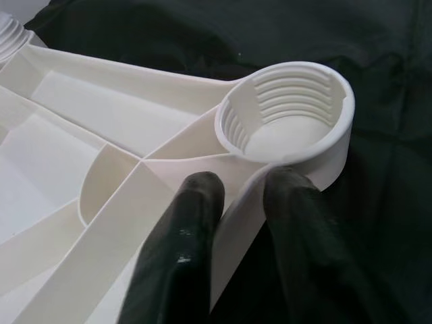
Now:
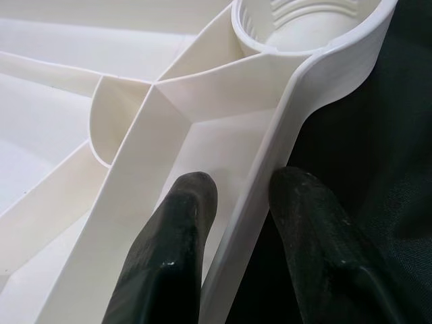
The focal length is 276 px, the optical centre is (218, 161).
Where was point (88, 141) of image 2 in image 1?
[77, 198]
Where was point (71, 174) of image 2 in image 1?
[57, 225]
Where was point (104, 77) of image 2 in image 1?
[107, 144]
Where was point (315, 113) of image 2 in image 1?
hidden
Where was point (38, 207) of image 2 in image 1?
[20, 252]
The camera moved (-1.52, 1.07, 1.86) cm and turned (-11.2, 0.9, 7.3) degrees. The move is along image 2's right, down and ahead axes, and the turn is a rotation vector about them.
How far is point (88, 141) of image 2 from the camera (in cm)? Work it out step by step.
Match in image 1: (77, 198)
Lens distortion: small
With the camera's turn undone = (77, 198) rotated by (11.2, -0.9, -7.3) degrees = (76, 162)
Disparity in y = 162 - 141 = 21 px
Pixels from centre = 162 - 161 = 1 px
Depth = (focal length * move down - pixels from centre * move ahead) / disparity = (276 * 1.07 - 1 * 1.86) / 21 = (295.32 - 1.86) / 21 = 293.46 / 21 = 14.0 cm
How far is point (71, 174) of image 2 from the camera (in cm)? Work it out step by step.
Match in image 1: (57, 225)
Lens distortion: small
With the camera's turn undone = (57, 225) rotated by (11.2, -0.9, -7.3) degrees = (62, 190)
Disparity in y = 190 - 174 = 16 px
Pixels from centre = 190 - 161 = 29 px
Depth = (focal length * move down - pixels from centre * move ahead) / disparity = (276 * 1.07 - 29 * 1.86) / 16 = (295.32 - 53.94) / 16 = 241.38 / 16 = 15.1 cm
